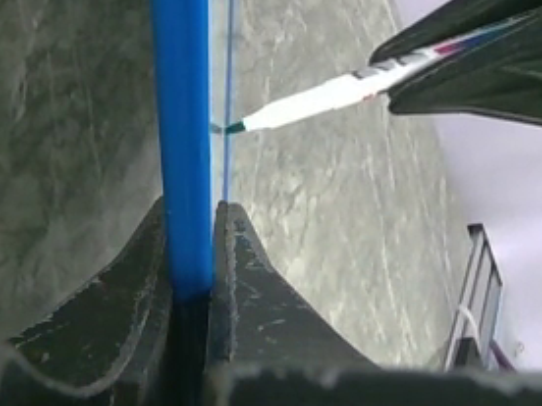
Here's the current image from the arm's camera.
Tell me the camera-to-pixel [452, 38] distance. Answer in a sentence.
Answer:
The depth is 24.7 cm.
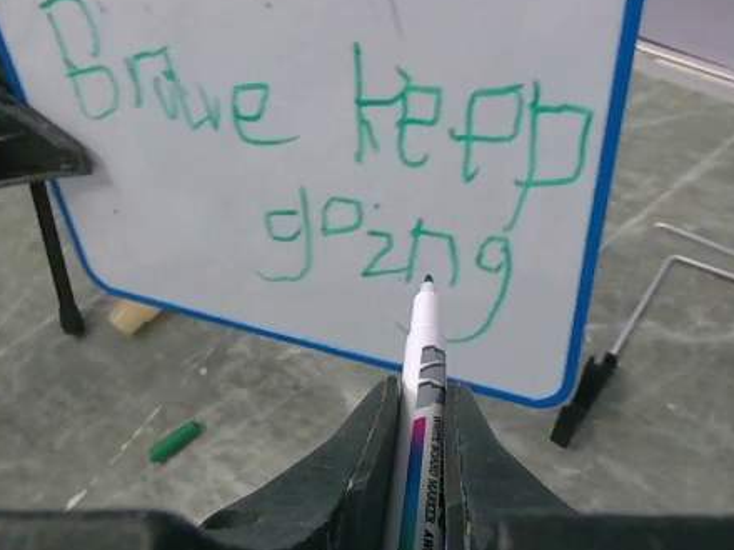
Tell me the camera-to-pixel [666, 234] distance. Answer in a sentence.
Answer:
The depth is 49.5 cm.
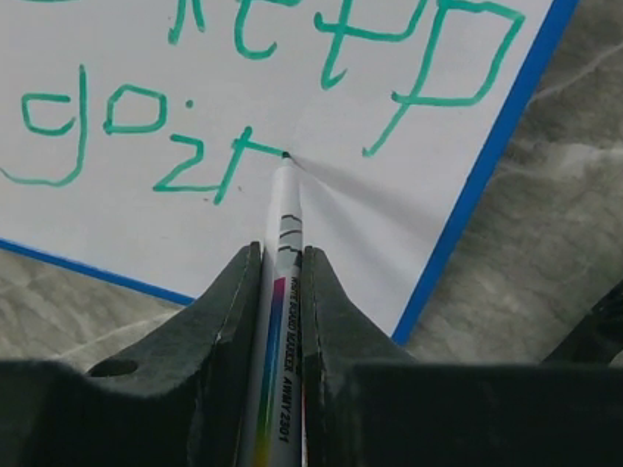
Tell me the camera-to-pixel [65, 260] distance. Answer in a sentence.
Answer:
The depth is 24.5 cm.
